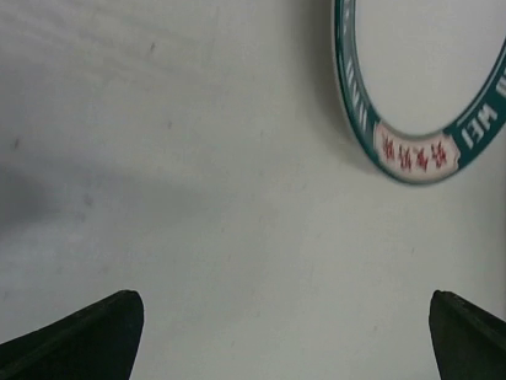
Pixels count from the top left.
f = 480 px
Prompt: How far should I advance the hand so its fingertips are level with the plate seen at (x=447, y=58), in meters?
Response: Roughly 0.174 m ahead of the tips.

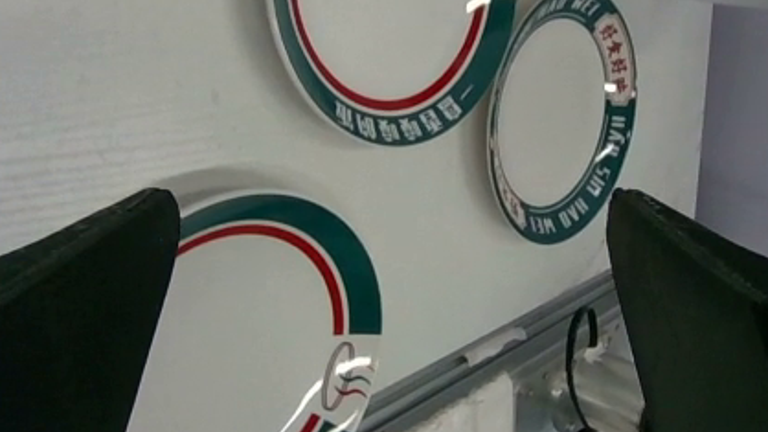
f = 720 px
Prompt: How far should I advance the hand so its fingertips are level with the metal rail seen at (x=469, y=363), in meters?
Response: Roughly 0.120 m ahead of the tips.

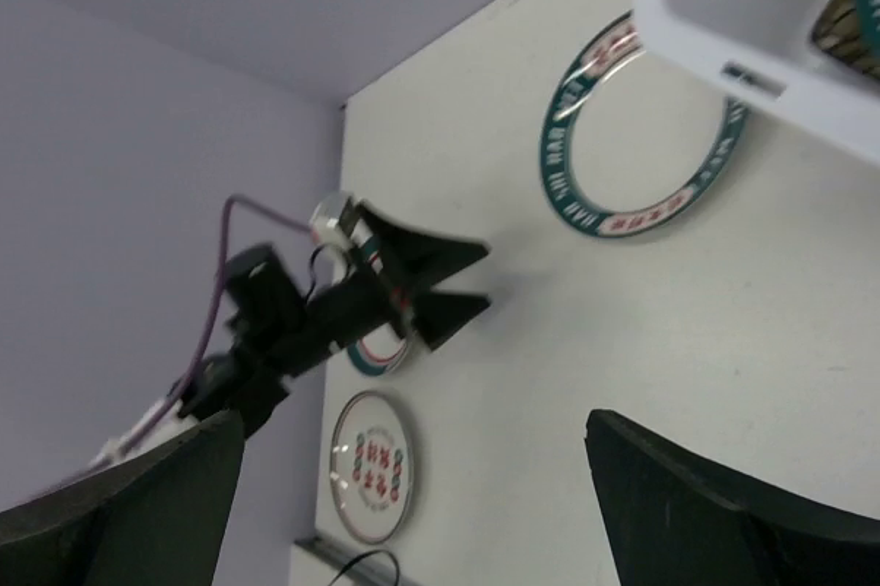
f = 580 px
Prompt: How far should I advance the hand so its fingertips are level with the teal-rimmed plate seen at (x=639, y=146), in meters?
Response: Roughly 0.366 m ahead of the tips.

